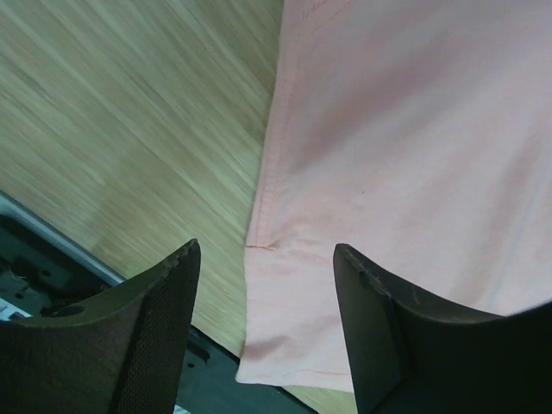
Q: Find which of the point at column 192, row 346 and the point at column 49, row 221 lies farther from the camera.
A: point at column 192, row 346
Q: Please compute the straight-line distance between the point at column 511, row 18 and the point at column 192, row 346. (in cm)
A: 30.3
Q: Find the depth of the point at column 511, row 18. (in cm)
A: 14.6
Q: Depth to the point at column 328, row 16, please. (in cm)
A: 15.0
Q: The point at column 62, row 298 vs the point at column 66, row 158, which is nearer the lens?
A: point at column 66, row 158
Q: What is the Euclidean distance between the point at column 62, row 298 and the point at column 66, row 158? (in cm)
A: 11.6
